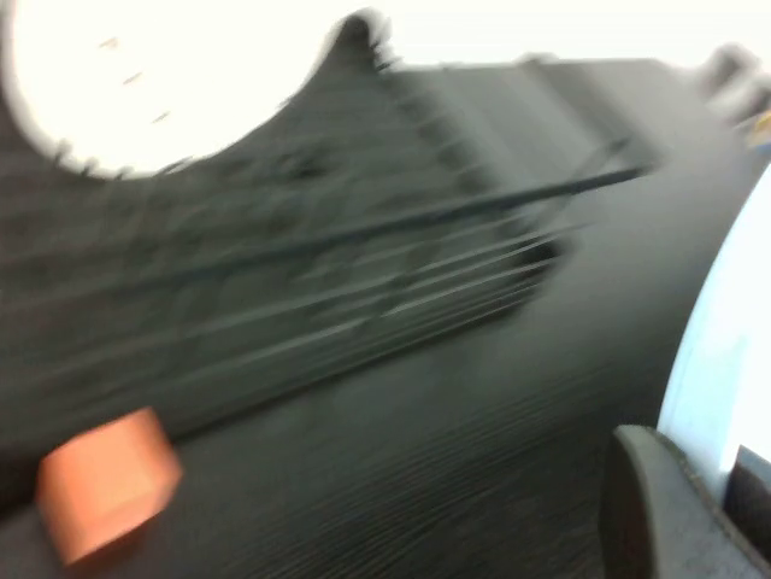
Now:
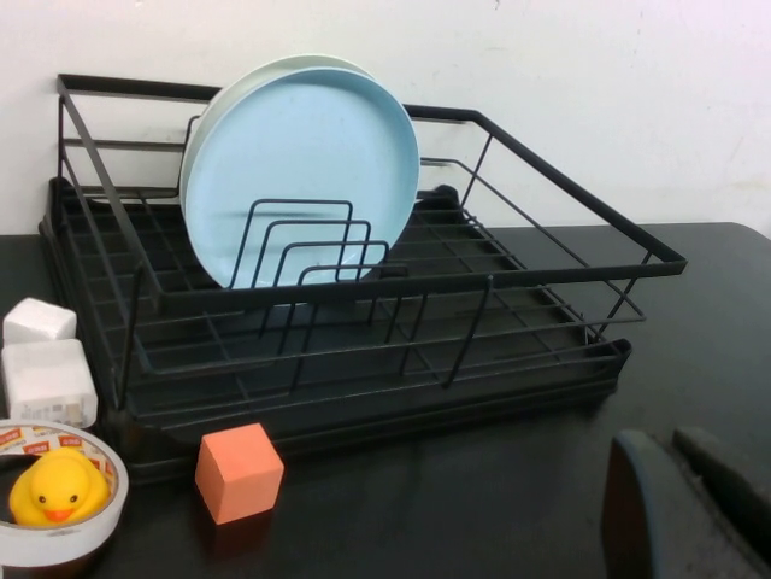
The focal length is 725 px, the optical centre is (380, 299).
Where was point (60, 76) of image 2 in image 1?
out of view
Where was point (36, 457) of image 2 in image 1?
out of view
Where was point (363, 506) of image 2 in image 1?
[272, 492]
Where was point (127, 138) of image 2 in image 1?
out of view
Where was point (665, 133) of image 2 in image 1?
out of view
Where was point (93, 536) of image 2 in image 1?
out of view
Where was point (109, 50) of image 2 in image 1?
out of view
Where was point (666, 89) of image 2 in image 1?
out of view
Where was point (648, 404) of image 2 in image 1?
[566, 308]
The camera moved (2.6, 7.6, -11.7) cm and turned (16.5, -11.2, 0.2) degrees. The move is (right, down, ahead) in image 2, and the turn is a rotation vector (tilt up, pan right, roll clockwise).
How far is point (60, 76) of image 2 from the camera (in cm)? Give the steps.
In image 1: out of view, so can't triangulate
Estimated depth ~ 56.8 cm
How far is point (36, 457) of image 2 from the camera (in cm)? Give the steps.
In image 1: out of view, so can't triangulate
Estimated depth ~ 42.7 cm
